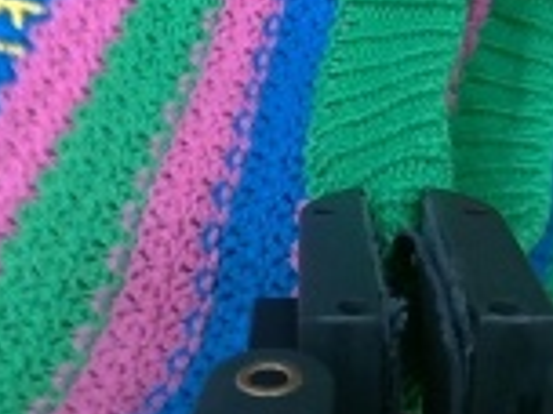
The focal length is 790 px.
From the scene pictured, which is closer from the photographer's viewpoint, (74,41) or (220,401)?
(220,401)

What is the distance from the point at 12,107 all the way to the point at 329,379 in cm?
8.6

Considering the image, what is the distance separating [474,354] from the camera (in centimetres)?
7.7

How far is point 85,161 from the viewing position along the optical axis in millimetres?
131

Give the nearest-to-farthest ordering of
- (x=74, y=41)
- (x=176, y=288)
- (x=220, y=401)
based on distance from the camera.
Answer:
(x=220, y=401)
(x=176, y=288)
(x=74, y=41)

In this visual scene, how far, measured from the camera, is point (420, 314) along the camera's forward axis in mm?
97

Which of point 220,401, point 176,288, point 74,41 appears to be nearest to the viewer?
point 220,401

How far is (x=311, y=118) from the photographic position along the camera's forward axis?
0.452ft

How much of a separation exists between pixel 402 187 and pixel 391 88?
1.7cm

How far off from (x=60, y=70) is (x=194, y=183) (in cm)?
3.3

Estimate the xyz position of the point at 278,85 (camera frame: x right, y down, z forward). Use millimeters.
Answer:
(1, -21, 142)

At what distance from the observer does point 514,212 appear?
4.84 inches

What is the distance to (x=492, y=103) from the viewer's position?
0.13m

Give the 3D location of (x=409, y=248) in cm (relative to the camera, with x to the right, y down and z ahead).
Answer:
(1.8, 0.6, 10.5)

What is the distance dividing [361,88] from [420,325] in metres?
0.04

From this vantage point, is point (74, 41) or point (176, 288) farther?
point (74, 41)

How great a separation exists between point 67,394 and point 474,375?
59 mm

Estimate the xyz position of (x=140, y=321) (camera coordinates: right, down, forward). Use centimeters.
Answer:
(-2.0, 1.7, 11.7)

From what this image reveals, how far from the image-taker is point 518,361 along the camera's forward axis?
0.08 meters

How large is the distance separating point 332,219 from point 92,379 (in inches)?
1.62

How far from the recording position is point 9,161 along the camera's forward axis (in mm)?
130

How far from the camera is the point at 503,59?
0.14 m
